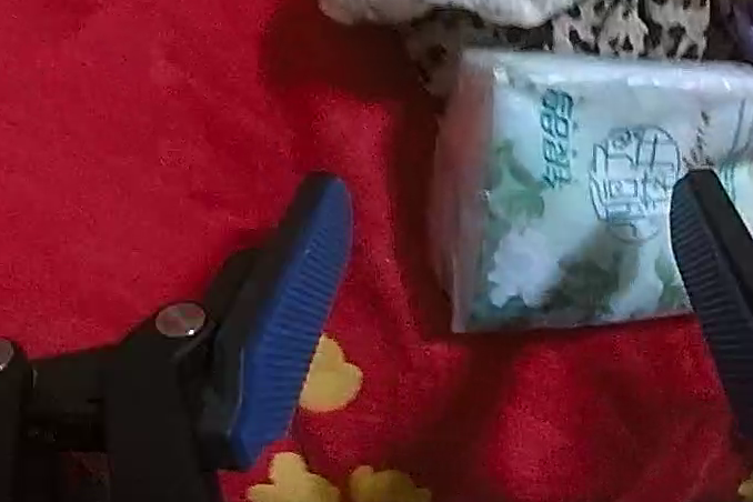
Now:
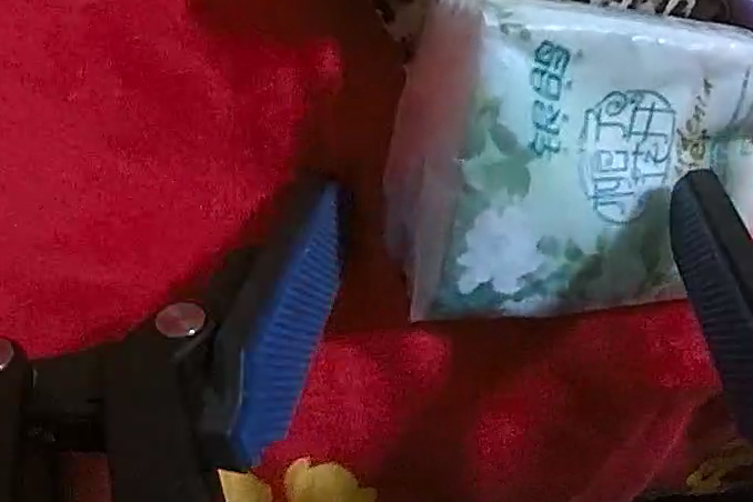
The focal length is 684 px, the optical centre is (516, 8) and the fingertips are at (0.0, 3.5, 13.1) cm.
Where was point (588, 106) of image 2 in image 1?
[594, 141]
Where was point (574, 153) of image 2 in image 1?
[585, 182]
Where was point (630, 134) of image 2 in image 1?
[637, 164]
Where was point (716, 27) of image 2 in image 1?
[715, 65]
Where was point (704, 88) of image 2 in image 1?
[702, 120]
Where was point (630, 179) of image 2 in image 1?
[640, 204]
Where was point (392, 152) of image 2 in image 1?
[432, 191]
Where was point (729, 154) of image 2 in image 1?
[736, 177]
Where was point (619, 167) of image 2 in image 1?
[629, 193]
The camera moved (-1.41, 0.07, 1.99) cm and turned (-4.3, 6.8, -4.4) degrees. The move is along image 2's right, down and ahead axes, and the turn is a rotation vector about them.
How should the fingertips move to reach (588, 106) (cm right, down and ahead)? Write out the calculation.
Match in image 1: (594, 141)
Lens distortion: small
With the camera's turn undone = (594, 141) rotated by (4.3, -6.8, 4.4) degrees = (504, 90)
Parallax in x = 504 − 588 = -84 px
Pixels from centre = 504 − 516 = -12 px
Depth = (focal length × move right − pixels from centre × move ahead) / parallax = (684 × (-1.41) − (-12) × 1.99) / (-84) = (-964.44 − (-23.88)) / (-84) = -940.56 / (-84) = 11.2 cm
Right of the camera = (x − centre x) × depth / focal length = (588 − 516) × 11.2 / 684 = 1.2 cm
Down from the camera = (y − centre y) × depth / focal length = (106 − 8) × 11.2 / 684 = 1.6 cm
From the fingertips = (right, down, depth) − fingertips = (1.2, 1.6, 11.2) − (0.0, 3.5, 13.1) = (1.2, -1.9, -1.9) cm
Would the fingertips close on that exact spot? no
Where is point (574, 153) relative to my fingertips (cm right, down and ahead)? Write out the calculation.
Match in image 1: (585, 182)
Lens distortion: small
With the camera's turn undone = (585, 182) rotated by (4.3, -6.8, 4.4) degrees = (492, 129)
Parallax in x = 492 − 574 = -82 px
Pixels from centre = 492 − 516 = -24 px
Depth = (focal length × move right − pixels from centre × move ahead) / parallax = (684 × (-1.41) − (-24) × 1.99) / (-82) = (-964.44 − (-47.76)) / (-82) = -916.68 / (-82) = 11.2 cm
Right of the camera = (x − centre x) × depth / focal length = (574 − 516) × 11.2 / 684 = 0.9 cm
Down from the camera = (y − centre y) × depth / focal length = (153 − 8) × 11.2 / 684 = 2.4 cm
From the fingertips = (right, down, depth) − fingertips = (0.9, 2.4, 11.2) − (0.0, 3.5, 13.1) = (0.9, -1.1, -1.9) cm
Would the fingertips close on that exact spot? maybe
